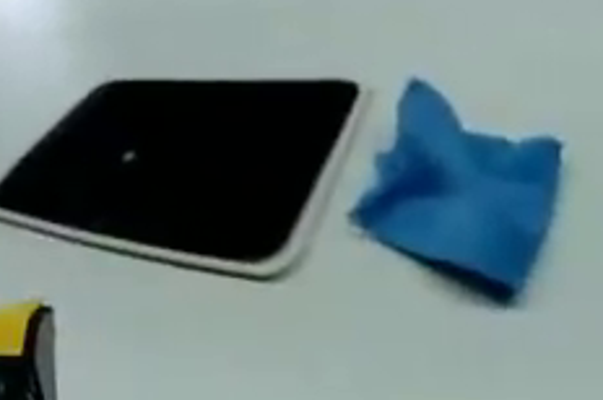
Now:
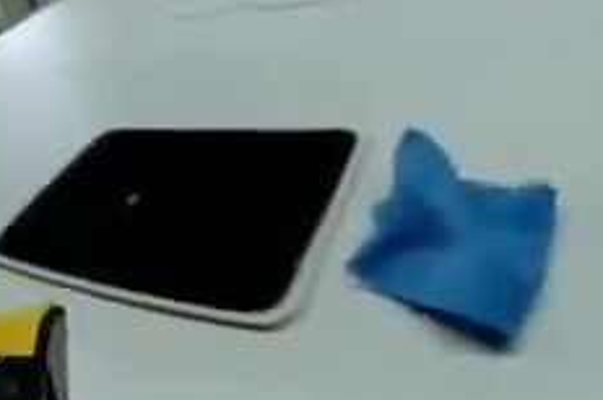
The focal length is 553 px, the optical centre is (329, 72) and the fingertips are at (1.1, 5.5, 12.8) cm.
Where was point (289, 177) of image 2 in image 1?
[290, 128]
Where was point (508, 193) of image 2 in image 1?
[512, 146]
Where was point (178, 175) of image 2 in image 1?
[177, 126]
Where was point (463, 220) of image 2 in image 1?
[467, 170]
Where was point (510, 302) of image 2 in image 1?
[516, 255]
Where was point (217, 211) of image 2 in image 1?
[216, 161]
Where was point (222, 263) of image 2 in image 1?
[222, 213]
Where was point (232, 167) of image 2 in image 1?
[232, 117]
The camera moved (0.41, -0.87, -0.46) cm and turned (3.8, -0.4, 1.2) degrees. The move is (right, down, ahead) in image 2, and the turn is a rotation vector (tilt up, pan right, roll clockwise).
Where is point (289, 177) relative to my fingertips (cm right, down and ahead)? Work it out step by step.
Same point in image 1: (290, 128)
Lens distortion: too large to triangulate
Depth ≈ 33.2 cm
Right of the camera = (x − centre x) × depth / focal length = (289 − 329) × 33.2 / 553 = -2.4 cm
Down from the camera = (y − centre y) × depth / focal length = (177 − 72) × 33.2 / 553 = 6.3 cm
Offset = (right, down, depth) − fingertips = (-2.4, 6.3, 33.2) − (1.1, 5.5, 12.8) = (-3.5, 0.8, 20.4) cm
Would closing now pinch that exact spot? no
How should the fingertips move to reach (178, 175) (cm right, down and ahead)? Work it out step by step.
Same point in image 1: (177, 126)
Lens distortion: too large to triangulate
Depth ≈ 35.9 cm
Right of the camera ≈ -10.2 cm
Down from the camera ≈ 7.0 cm
Offset = (right, down, depth) − fingertips = (-10.2, 7.0, 35.9) − (1.1, 5.5, 12.8) = (-11.3, 1.5, 23.1) cm
Would closing now pinch that exact spot? no
